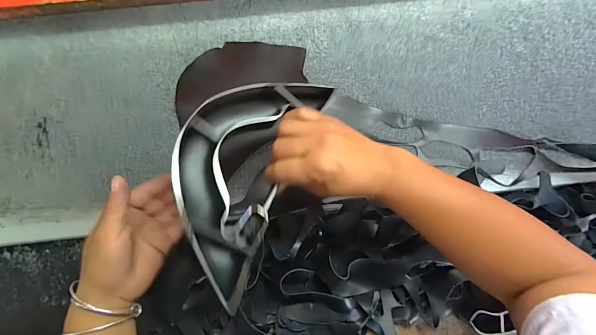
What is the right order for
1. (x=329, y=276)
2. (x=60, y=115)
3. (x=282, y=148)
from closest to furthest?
(x=282, y=148) < (x=329, y=276) < (x=60, y=115)

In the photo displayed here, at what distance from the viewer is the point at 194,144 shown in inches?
13.37

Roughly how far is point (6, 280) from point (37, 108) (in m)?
0.245

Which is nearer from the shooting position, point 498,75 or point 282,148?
point 282,148

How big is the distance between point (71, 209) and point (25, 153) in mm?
109

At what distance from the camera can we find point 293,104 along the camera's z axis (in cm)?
36.6

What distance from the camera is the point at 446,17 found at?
52.7 centimetres

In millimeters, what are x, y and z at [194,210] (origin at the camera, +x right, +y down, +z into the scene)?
(-103, 43, 324)

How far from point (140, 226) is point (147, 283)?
0.062 m

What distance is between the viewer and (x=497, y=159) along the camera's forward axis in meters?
0.474

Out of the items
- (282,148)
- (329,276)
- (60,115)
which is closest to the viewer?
(282,148)

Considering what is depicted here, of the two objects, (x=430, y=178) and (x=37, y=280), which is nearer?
(x=430, y=178)

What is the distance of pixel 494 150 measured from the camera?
1.565ft

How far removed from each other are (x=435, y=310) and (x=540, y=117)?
0.330 metres

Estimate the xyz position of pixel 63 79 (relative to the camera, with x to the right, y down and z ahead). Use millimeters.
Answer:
(-354, -133, 491)

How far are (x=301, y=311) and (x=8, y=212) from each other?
1.367ft

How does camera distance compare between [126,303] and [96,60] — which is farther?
[96,60]

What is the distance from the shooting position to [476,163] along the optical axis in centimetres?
47.1

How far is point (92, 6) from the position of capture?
455 millimetres

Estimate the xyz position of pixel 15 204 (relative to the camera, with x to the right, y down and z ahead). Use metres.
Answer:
(-0.385, 0.051, 0.443)

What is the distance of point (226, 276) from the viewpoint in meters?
0.312

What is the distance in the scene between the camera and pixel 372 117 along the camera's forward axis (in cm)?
48.7

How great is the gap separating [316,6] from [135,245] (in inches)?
17.27
